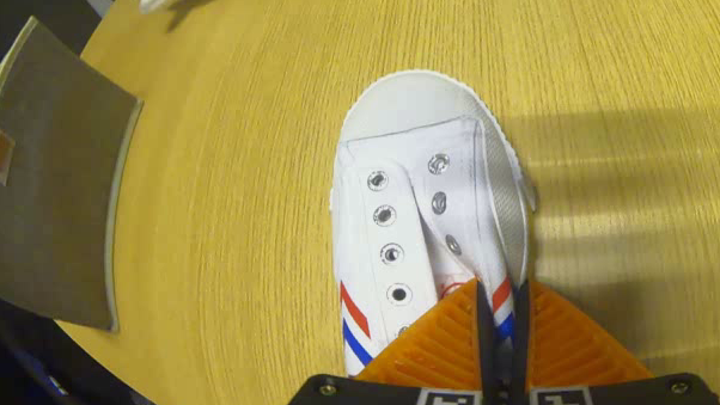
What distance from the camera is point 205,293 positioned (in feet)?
0.854

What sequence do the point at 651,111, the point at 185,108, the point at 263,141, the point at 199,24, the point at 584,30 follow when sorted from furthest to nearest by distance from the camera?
the point at 199,24 > the point at 185,108 > the point at 263,141 > the point at 584,30 > the point at 651,111

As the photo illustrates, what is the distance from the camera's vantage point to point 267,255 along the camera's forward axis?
0.240m

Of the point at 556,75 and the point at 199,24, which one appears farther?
the point at 199,24

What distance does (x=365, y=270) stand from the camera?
0.526 ft

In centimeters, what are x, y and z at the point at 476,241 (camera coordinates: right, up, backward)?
(4.2, -1.7, -13.9)

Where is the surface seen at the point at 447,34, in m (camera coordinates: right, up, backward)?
(0.051, 0.122, -0.223)

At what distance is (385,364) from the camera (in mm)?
104

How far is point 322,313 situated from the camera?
0.214m

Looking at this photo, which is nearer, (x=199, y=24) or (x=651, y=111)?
(x=651, y=111)

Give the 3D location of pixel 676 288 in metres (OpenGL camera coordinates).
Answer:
(0.137, -0.054, -0.134)

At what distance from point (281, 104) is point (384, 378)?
22.2 cm

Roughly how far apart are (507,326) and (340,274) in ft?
0.241

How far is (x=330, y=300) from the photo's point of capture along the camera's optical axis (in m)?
0.214

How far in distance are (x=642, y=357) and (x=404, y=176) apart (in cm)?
14.7

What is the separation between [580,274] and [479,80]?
0.438 feet

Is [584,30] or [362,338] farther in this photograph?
[584,30]

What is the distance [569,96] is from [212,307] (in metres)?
0.275

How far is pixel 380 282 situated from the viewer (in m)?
0.155

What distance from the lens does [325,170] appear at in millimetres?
235

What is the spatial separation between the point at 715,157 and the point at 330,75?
24.2 centimetres

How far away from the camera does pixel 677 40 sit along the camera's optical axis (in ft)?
0.500

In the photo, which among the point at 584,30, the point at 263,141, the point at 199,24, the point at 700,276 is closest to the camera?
the point at 700,276
